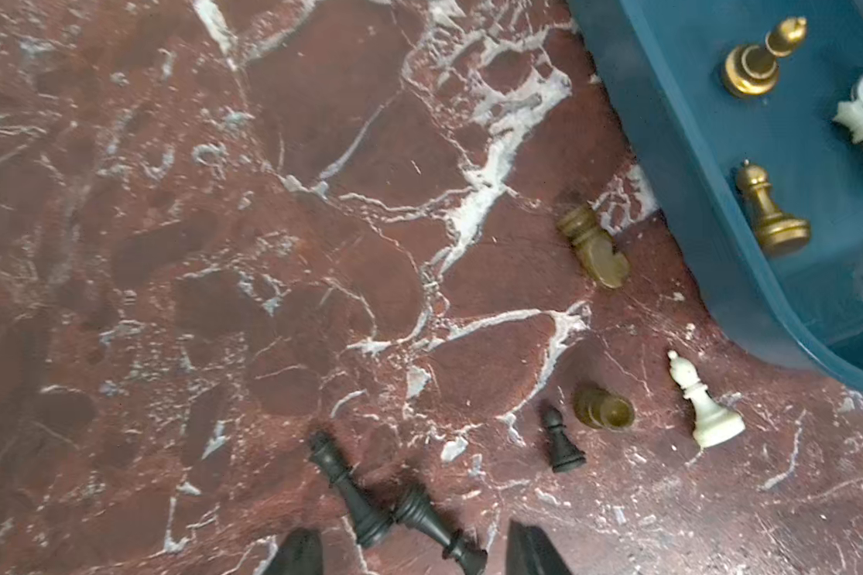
Which side of the black pawn would I tap, left or right as seen in the image, to move it farther from the white bishop? Answer: right
If I drag the white bishop straight away from the black pawn, which way does it move in the image, left or right? Answer: right
